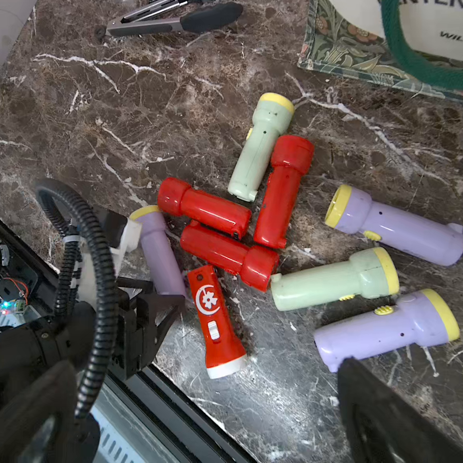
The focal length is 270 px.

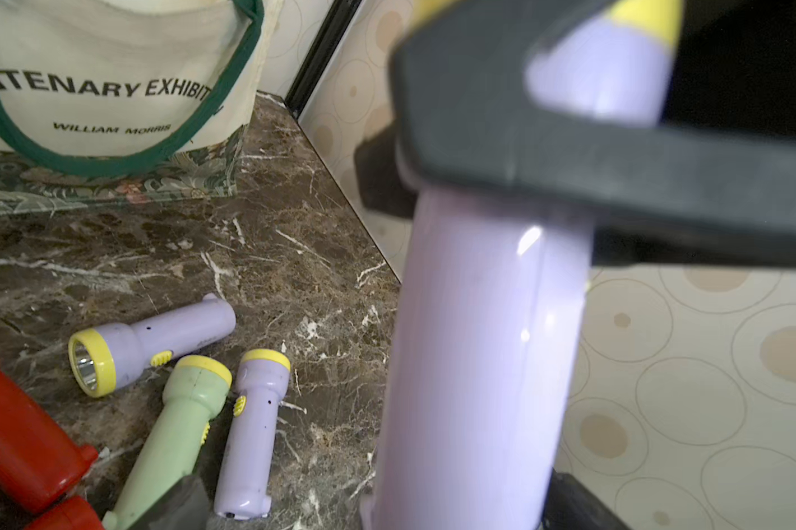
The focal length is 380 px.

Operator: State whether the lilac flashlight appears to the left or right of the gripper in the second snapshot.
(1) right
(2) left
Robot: 2
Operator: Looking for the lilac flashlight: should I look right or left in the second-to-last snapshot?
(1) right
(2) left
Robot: 1
